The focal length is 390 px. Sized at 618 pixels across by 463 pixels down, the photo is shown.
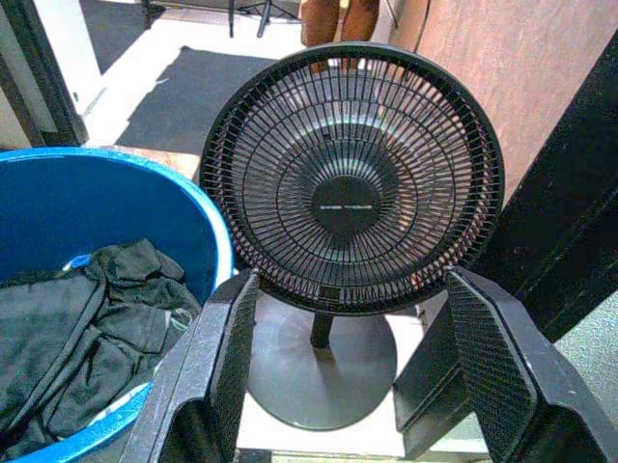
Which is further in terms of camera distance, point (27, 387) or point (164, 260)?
point (164, 260)

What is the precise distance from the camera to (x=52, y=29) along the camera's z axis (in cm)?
100.3

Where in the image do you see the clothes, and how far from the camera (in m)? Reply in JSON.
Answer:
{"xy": [87, 329], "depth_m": 0.377}

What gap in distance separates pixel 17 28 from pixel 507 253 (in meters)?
1.159

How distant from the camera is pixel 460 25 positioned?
761 millimetres

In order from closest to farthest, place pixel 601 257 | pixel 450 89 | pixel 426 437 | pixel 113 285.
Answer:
1. pixel 601 257
2. pixel 450 89
3. pixel 113 285
4. pixel 426 437

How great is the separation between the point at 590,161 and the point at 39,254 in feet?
1.822

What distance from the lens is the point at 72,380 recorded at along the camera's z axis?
0.356 m

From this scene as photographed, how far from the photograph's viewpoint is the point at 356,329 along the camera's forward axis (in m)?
0.846

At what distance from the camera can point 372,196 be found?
44.1 centimetres

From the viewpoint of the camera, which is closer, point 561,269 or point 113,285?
point 561,269

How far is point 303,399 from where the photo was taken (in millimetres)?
740

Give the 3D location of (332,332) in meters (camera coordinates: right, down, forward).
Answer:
(0.042, 0.228, 0.830)

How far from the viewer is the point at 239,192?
45.4 cm

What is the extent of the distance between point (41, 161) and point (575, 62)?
56.9cm

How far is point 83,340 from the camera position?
37.2 cm

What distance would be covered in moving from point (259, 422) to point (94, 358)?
0.431 metres

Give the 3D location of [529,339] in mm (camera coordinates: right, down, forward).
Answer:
(43, 23, 77)
